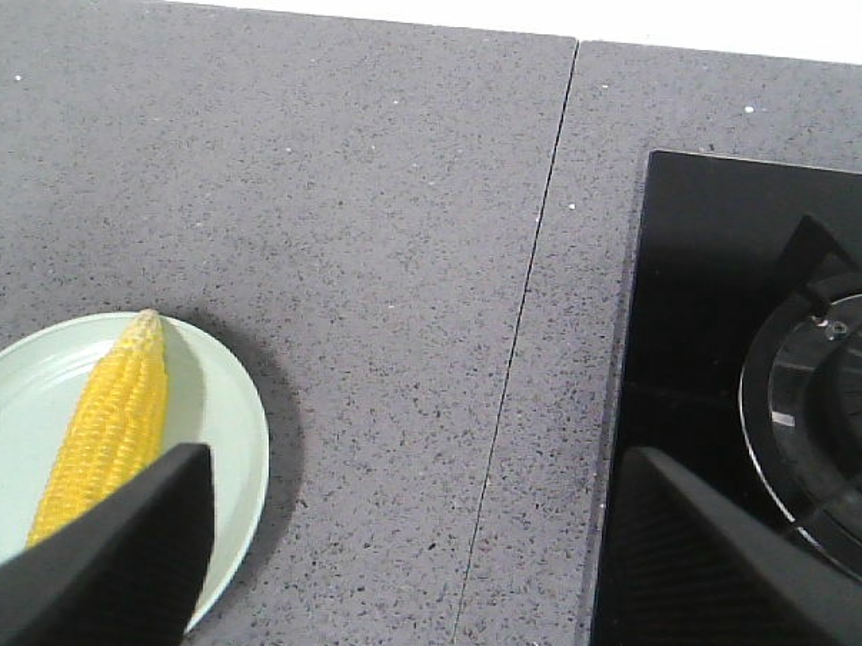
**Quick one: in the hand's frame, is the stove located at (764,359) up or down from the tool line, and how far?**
down 3.3 in

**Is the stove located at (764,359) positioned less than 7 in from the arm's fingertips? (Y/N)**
N

